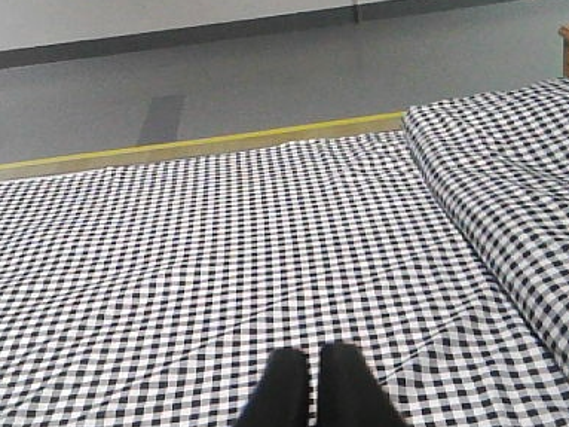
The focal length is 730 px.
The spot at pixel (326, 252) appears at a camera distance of 3.5 feet.
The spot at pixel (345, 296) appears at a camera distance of 3.1 feet.
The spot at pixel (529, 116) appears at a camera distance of 4.1 feet.
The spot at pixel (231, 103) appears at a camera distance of 10.9 feet.
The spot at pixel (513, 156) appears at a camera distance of 3.8 feet.
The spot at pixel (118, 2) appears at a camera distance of 14.0 feet.
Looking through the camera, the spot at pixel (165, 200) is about 4.3 feet away.
